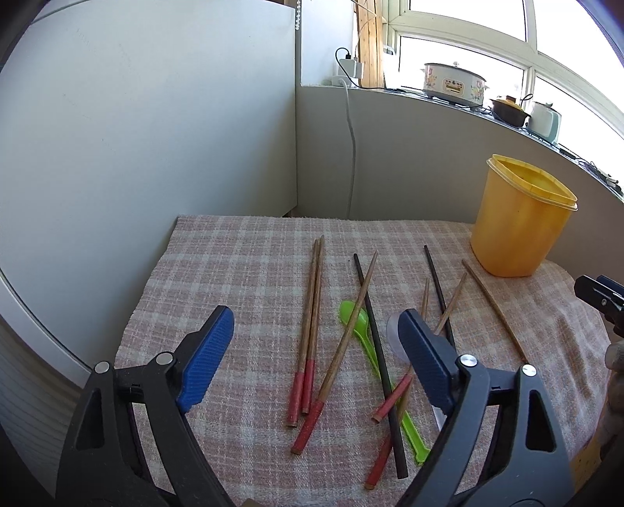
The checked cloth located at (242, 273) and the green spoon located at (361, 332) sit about 0.14 m from each other.
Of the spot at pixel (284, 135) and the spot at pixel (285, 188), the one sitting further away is the spot at pixel (285, 188).
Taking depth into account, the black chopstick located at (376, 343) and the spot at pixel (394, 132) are 0.39 m apart.
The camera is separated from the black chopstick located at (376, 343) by 0.19 m.
